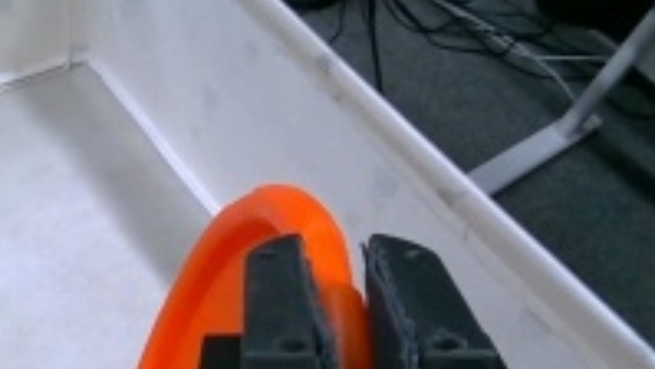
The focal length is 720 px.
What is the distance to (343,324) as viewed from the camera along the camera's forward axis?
0.325ft

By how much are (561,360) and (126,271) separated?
26.5cm

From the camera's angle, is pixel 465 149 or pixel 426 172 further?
pixel 465 149

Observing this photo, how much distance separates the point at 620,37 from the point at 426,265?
77.50 inches

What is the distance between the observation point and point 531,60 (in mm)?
1846

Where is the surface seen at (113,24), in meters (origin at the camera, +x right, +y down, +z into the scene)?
(-0.152, -0.112, 0.507)

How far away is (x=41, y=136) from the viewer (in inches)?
19.46

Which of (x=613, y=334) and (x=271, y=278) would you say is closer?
(x=271, y=278)

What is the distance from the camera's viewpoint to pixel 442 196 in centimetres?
34.7

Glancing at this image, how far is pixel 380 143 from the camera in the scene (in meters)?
0.368

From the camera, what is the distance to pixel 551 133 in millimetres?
1693

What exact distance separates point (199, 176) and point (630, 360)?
11.98 inches

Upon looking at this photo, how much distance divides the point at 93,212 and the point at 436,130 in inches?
48.13

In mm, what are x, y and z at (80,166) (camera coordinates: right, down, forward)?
(-171, -12, 488)

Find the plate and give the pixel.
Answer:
(189,344)

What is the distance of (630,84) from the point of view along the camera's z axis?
1.989 meters

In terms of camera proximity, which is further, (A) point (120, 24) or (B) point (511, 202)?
(B) point (511, 202)

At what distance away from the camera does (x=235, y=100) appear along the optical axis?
0.445 m
